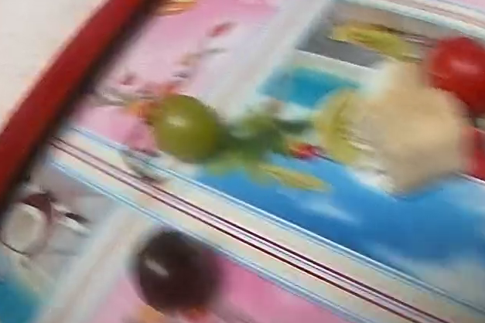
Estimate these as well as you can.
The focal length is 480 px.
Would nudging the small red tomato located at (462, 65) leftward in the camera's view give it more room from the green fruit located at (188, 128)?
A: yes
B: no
B

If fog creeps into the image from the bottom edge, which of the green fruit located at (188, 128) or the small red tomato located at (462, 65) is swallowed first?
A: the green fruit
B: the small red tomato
A

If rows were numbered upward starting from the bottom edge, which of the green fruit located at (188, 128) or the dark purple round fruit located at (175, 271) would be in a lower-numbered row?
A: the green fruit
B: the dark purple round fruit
B

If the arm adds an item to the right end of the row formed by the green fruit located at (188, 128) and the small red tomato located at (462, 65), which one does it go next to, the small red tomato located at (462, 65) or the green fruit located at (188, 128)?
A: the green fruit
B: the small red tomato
B

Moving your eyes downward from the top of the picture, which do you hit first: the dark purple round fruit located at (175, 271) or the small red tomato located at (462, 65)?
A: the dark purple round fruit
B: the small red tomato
B

